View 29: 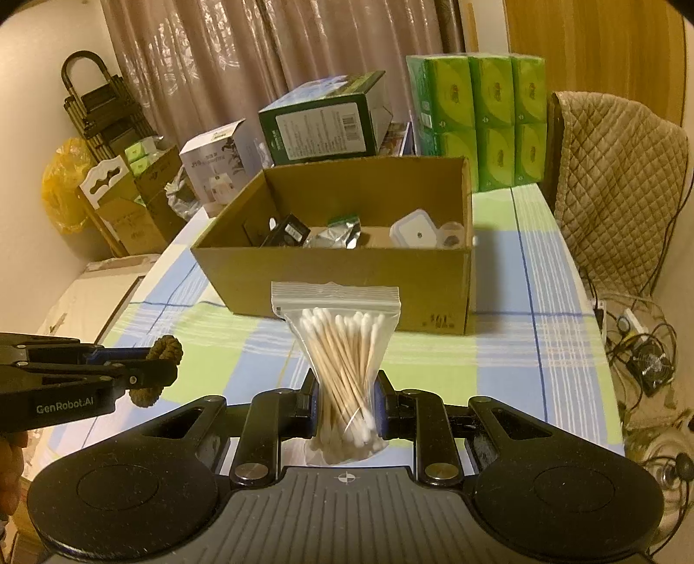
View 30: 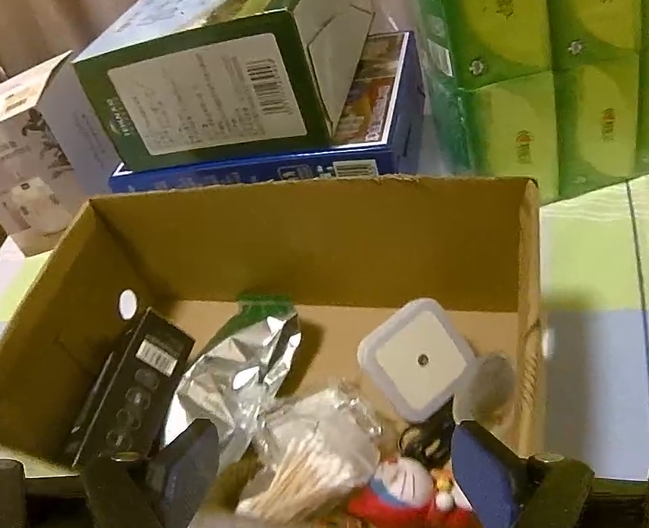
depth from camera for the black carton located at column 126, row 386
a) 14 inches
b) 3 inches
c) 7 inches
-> a)
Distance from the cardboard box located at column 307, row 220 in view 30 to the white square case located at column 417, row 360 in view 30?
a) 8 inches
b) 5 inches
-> b)
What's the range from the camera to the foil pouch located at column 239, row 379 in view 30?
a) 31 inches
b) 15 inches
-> b)
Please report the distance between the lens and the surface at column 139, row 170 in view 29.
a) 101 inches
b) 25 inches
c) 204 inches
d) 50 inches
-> d)
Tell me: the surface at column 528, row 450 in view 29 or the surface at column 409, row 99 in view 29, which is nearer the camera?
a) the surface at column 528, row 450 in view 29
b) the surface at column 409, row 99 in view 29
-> a)
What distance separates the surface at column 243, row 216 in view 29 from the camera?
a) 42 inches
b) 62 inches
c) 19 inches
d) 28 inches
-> c)
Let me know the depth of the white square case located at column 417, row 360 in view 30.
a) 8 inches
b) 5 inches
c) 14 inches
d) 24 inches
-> c)
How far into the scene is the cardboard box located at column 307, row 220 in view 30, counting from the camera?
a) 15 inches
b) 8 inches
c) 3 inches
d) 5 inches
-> a)
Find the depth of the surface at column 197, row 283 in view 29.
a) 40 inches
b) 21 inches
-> b)
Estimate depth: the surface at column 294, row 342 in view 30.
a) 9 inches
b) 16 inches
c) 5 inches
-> b)
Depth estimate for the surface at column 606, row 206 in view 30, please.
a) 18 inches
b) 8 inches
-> a)
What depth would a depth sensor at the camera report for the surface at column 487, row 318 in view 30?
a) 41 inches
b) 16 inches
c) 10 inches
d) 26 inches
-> b)
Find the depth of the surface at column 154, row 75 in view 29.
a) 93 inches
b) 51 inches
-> b)
